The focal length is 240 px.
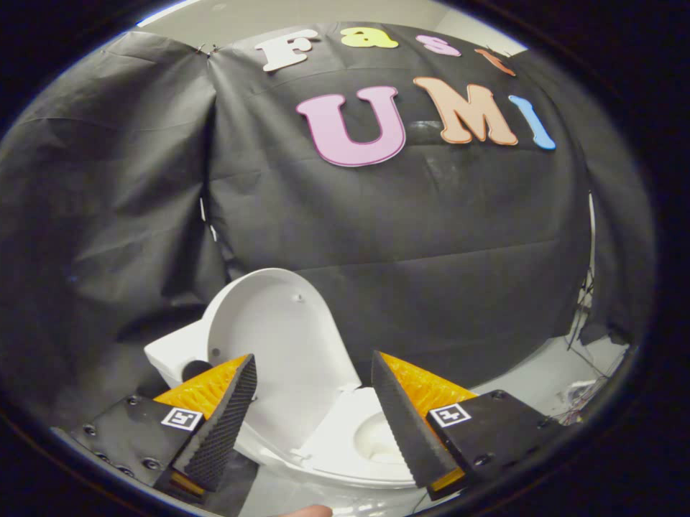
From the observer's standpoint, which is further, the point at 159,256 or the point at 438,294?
the point at 438,294

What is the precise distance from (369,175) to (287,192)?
24.2cm

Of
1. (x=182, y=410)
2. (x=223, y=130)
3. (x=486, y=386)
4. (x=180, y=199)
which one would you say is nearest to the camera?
(x=182, y=410)

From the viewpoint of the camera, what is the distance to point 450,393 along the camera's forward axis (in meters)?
0.086

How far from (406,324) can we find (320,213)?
45.8 cm

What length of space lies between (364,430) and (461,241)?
1.971ft

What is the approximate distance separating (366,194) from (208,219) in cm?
49.4

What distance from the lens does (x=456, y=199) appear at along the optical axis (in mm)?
606

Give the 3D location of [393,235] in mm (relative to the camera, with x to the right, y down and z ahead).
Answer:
(136, -73, 644)

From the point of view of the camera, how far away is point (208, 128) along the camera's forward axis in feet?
1.837

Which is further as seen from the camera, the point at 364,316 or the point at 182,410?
the point at 364,316

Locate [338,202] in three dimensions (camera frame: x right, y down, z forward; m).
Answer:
(-0.015, -0.181, 0.640)

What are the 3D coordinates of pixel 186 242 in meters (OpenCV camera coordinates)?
(-0.425, -0.056, 0.532)

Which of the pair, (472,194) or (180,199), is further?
(472,194)

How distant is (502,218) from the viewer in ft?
1.963

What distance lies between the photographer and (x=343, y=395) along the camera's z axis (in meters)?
0.452

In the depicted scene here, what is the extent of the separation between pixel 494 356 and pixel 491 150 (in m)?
0.819

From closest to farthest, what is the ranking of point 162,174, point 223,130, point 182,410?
point 182,410, point 162,174, point 223,130

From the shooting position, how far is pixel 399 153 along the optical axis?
591 mm

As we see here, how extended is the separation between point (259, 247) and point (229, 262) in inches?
4.62

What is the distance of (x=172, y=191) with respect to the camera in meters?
0.487

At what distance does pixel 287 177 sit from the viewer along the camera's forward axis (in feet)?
2.080

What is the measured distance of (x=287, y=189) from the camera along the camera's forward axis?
642mm
